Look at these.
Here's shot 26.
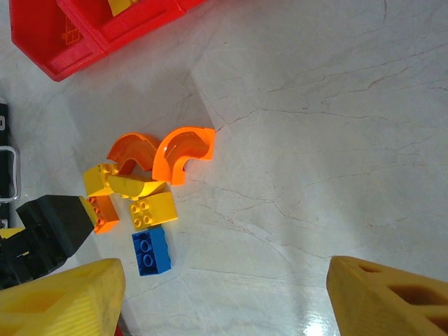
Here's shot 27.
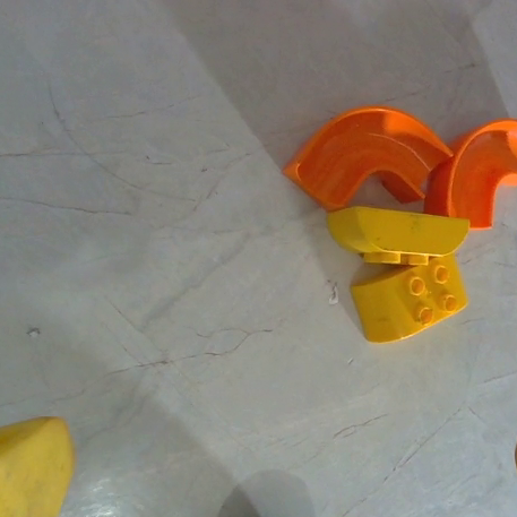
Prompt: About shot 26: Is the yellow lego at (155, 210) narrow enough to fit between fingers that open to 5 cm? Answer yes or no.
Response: yes

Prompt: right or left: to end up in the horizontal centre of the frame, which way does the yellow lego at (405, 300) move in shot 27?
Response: left

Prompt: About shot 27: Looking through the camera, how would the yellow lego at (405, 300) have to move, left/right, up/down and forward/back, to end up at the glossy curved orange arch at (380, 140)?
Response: 1 cm left; 8 cm up; 0 cm back

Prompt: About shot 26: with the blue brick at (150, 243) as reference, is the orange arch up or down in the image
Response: up

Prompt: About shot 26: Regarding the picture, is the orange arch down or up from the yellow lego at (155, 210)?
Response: up

